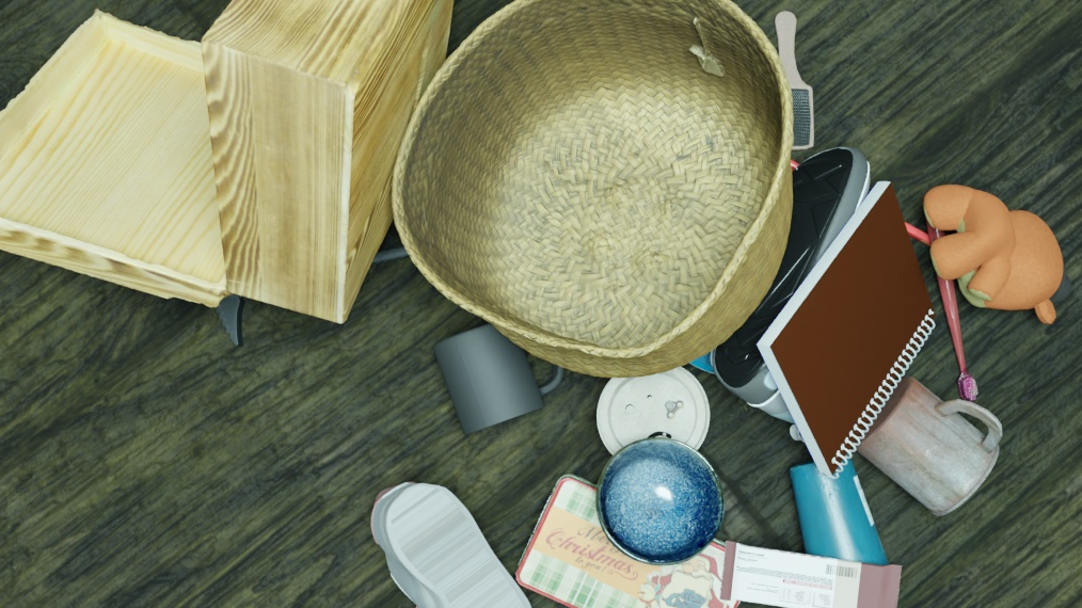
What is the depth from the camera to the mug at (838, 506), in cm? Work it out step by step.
Edges: (851, 459), (872, 564)
Actual size parallel to the image plane ≈ 10.1 cm
Apparent size = sqrt((872 - 851)^2 + (564 - 459)^2) = 107 px
Focal length ≈ 980 px
Depth = focal length * actual size / apparent size = 980 * 10.1 / 107 = 92.5 cm
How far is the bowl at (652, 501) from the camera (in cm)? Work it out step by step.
Edges: (659, 436), (659, 565)
Actual size parallel to the image plane ≈ 11.5 cm
Apparent size = 565 - 436 = 129 px
Depth = focal length * actual size / apparent size = 980 * 11.5 / 129 = 87.4 cm
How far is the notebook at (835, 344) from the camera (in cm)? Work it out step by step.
Edges: (889, 183), (822, 472)
Actual size parallel to the image plane ≈ 26.4 cm
Apparent size = sqrt((889 - 822)^2 + (472 - 183)^2) = 297 px
Depth = focal length * actual size / apparent size = 980 * 26.4 / 297 = 87.1 cm
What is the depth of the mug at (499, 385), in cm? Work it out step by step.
Edges: (455, 410), (563, 370)
Actual size parallel to the image plane ≈ 10.7 cm
Apparent size = sqrt((563 - 455)^2 + (410 - 370)^2) = 115 px
Depth = focal length * actual size / apparent size = 980 * 10.7 / 115 = 91.2 cm
